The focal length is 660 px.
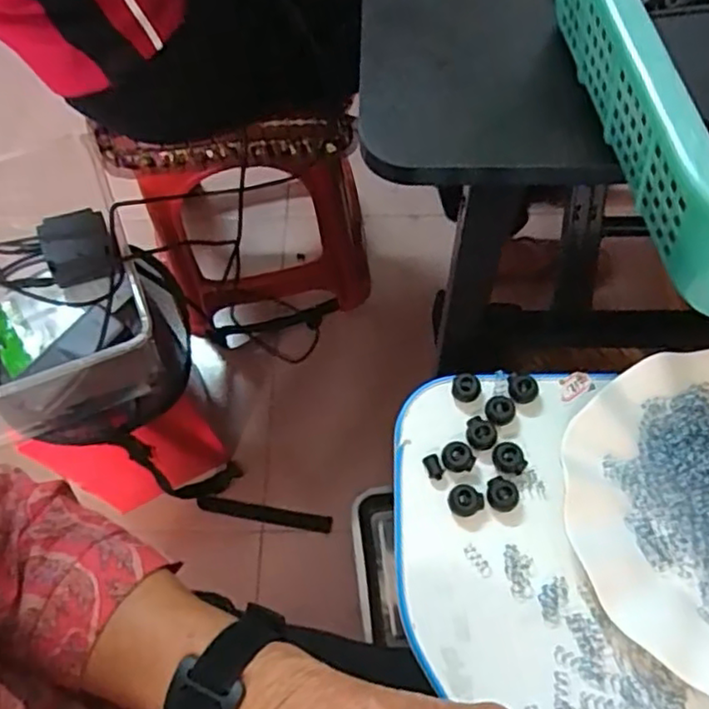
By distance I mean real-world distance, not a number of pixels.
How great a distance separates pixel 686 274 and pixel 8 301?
2.557ft

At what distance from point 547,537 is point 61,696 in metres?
0.277

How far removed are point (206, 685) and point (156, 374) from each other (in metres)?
0.506

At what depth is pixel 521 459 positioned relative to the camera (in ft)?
1.240

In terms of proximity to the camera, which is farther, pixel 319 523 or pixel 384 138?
pixel 319 523

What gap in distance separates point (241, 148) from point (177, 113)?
0.091 metres

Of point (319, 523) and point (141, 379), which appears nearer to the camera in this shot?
point (141, 379)

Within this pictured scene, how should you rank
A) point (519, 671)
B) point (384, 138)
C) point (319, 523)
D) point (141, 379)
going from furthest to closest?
point (319, 523), point (141, 379), point (384, 138), point (519, 671)

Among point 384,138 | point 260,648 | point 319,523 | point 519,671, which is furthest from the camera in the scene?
point 319,523

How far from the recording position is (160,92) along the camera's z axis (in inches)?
27.54

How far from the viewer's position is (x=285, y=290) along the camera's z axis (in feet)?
3.594

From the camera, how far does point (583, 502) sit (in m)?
0.359

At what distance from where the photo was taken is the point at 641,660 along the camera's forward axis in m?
0.336

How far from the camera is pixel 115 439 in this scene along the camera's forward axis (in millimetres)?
776

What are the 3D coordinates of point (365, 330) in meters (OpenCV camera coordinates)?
(0.020, -0.043, 1.176)

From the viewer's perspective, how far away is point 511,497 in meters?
0.367

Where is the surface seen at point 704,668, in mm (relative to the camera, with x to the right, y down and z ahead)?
(172, 154, 322)

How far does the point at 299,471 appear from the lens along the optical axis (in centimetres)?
107.0

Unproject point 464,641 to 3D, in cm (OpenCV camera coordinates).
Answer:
(5.8, 15.2, 34.7)

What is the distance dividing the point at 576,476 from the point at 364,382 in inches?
30.53

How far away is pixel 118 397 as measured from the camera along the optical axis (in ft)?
2.459

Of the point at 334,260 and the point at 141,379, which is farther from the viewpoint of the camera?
the point at 334,260

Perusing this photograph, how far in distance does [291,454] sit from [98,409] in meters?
0.401
